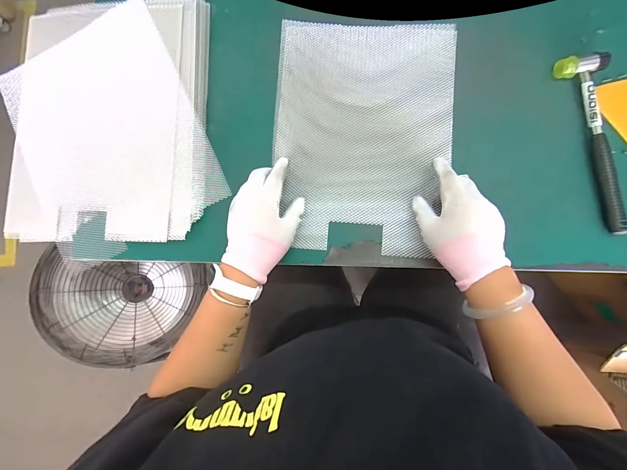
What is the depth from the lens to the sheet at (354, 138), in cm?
44.2
